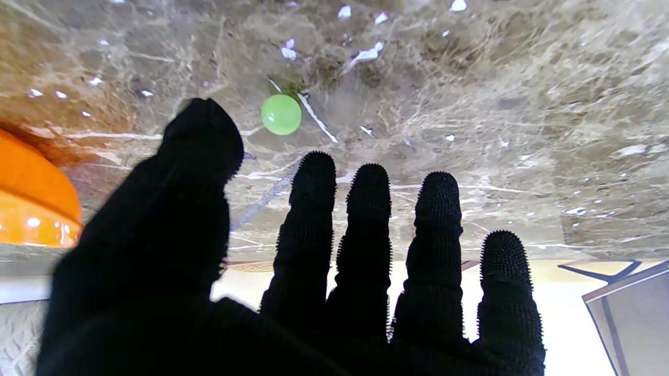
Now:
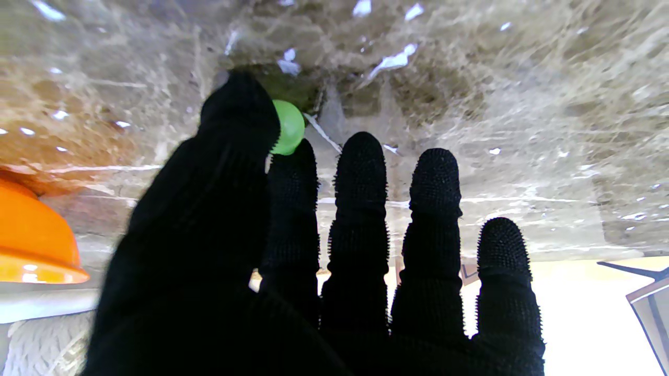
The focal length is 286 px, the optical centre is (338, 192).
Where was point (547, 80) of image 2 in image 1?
[481, 77]
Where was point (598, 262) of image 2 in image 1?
[558, 265]
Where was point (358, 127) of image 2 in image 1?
[340, 109]
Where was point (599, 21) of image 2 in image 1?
[510, 33]
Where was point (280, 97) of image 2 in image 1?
[279, 78]
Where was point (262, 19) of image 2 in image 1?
[272, 15]
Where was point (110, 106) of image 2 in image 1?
[140, 76]
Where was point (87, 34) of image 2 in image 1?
[137, 15]
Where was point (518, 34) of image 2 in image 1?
[455, 40]
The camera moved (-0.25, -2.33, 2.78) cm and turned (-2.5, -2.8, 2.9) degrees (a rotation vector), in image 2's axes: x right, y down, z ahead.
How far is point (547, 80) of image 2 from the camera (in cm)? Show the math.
In image 1: (481, 77)
Lens distortion: small
Without the rotation = (481, 77) rotated by (2.5, 2.8, -2.9) degrees = (495, 51)
Disparity in x = 495 − 547 = -52 px
Pixels from centre = 495 − 338 = 157 px
Depth = (focal length × move right − pixels from centre × move ahead) / disparity = (286 × (-0.25) − 157 × 2.78) / (-52) = (-71.5 − 436.46) / (-52) = -507.96 / (-52) = 9.8 cm
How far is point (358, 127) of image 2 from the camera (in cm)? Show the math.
In image 1: (340, 109)
Lens distortion: small
Without the rotation = (340, 109) rotated by (2.5, 2.8, -2.9) degrees = (350, 95)
Disparity in y = 95 − 127 = -32 px
Pixels from centre = 95 − 192 = -97 px
Depth = (focal length × move down − pixels from centre × move ahead) / disparity = (286 × (-2.33) − (-97) × 2.78) / (-32) = (-666.38 − (-269.66)) / (-32) = -396.72 / (-32) = 12.4 cm
